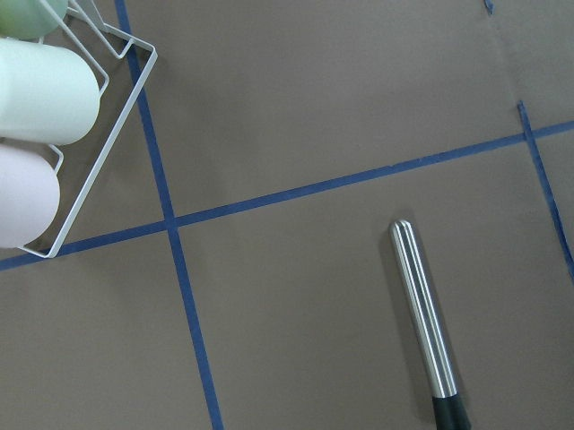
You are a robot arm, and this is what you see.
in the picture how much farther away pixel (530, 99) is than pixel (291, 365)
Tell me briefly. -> 6.8 centimetres farther.
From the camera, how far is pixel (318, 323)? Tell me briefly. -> It's 41.5 centimetres away.
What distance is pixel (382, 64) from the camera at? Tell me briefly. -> The camera is 45.8 centimetres from pixel (382, 64).
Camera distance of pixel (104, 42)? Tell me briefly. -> I'd estimate 38.8 centimetres.
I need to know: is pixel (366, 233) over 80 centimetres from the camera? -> No
